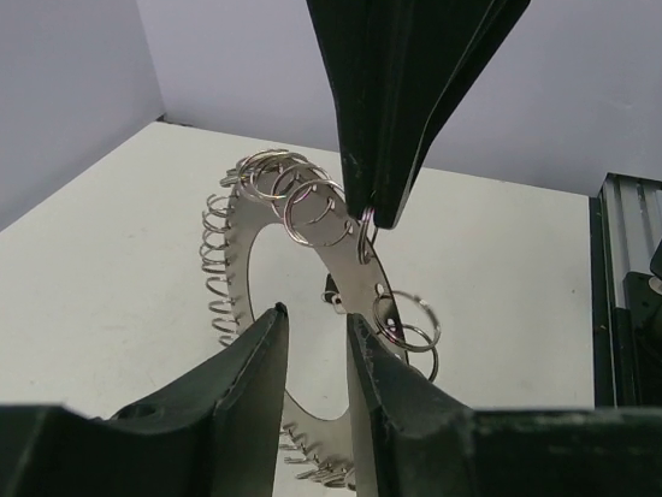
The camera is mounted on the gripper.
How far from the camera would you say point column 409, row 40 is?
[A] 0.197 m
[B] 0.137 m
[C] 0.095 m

C

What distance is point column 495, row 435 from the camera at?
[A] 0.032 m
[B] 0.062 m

A

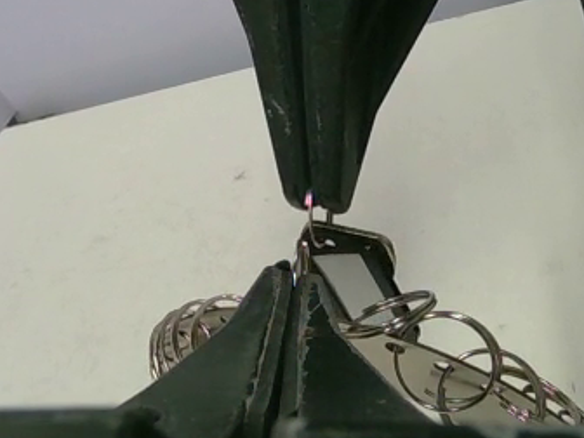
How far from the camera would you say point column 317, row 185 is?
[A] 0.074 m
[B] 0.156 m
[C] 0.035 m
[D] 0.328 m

B

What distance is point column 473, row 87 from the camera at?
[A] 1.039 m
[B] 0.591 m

B

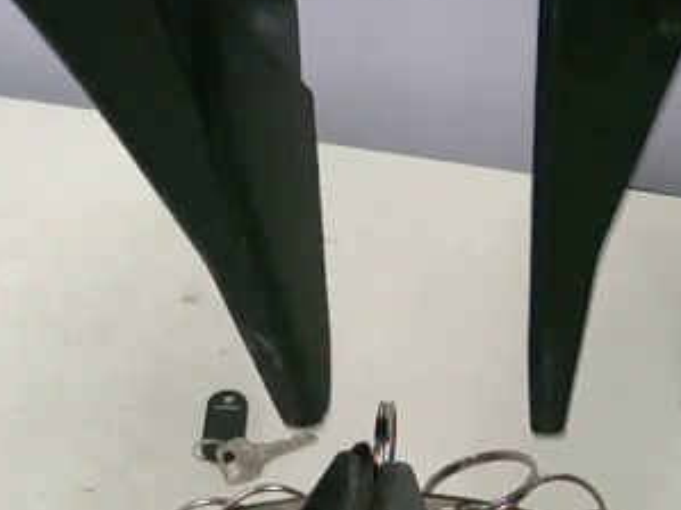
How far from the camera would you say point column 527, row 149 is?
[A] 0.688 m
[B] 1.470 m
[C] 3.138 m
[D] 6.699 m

A

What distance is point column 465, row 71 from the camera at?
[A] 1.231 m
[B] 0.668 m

B

